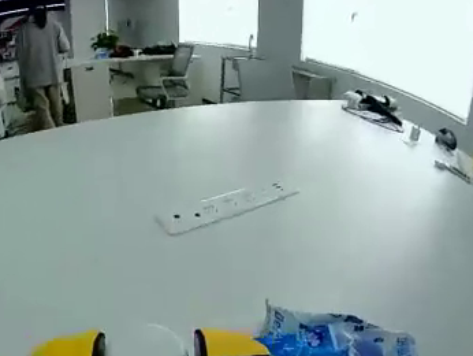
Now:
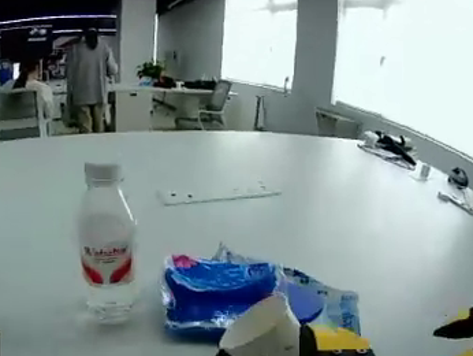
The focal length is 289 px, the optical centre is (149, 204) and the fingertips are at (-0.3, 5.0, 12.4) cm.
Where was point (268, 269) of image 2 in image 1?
[330, 336]
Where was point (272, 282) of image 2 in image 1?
out of view
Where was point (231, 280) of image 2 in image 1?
out of view
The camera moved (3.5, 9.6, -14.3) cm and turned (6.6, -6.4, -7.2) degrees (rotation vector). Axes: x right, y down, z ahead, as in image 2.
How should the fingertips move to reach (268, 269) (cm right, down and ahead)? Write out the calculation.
Match in image 1: (330, 336)
Lens distortion: too large to triangulate
Depth by eye ≈ 29.9 cm
Right of the camera ≈ 13.3 cm
Down from the camera ≈ 7.3 cm
Offset = (right, down, depth) − fingertips = (13.3, 7.3, 29.9) − (-0.3, 5.0, 12.4) = (13.6, 2.3, 17.5) cm
Is that point where the fingertips would close? no
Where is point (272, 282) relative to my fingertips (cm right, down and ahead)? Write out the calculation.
Match in image 1: out of view, so can't triangulate
Depth by eye ≈ 28.7 cm
Right of the camera ≈ 13.4 cm
Down from the camera ≈ 8.6 cm
Offset = (right, down, depth) − fingertips = (13.4, 8.6, 28.7) − (-0.3, 5.0, 12.4) = (13.7, 3.6, 16.3) cm
Is that point where the fingertips would close? no
